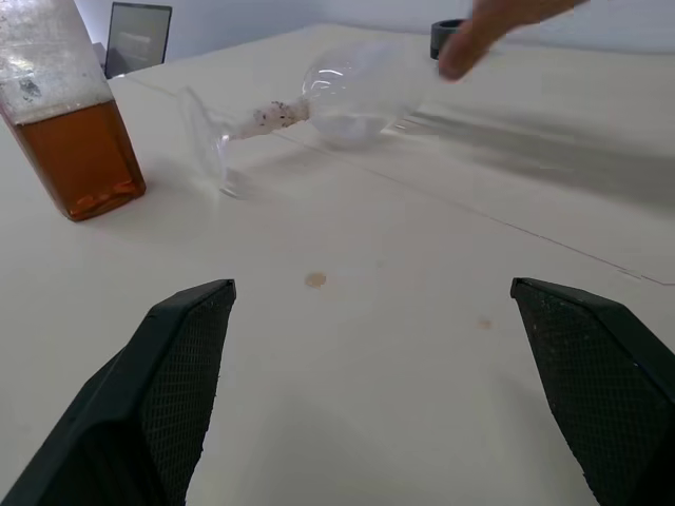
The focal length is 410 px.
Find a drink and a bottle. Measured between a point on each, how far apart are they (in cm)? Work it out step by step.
Drink: pixel (80, 152), depth ≈ 24.5 cm
Bottle: pixel (57, 102), depth ≈ 22.6 cm
Difference in the image plane ≈ 2.3 cm
Depth difference = 24.5 − 22.6 = 1.9 cm
Distance = √(difference in the image plane² + depth difference²) = √(2.3² + 1.9²) = 3.0 cm
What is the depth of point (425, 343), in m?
0.16
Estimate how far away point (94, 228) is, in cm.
26.0
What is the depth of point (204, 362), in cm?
7.9
